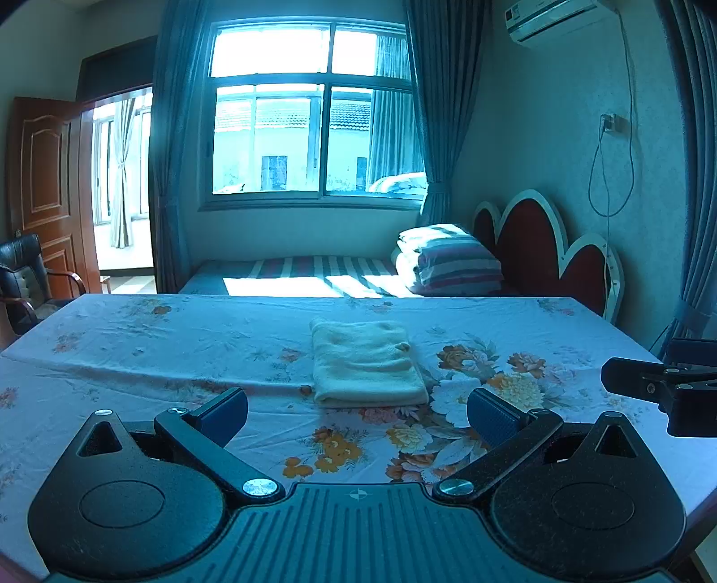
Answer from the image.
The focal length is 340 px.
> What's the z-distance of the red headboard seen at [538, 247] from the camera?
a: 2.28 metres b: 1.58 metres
b
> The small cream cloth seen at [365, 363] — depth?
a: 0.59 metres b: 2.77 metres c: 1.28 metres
a
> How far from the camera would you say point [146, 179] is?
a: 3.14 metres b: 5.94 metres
a
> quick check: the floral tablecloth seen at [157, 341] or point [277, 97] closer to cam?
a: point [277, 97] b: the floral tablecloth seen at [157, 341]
b
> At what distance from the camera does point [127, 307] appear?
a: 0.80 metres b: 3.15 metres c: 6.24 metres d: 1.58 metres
a
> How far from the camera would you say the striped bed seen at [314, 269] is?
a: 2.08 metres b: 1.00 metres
a
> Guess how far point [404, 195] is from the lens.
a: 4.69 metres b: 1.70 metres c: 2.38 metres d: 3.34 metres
c
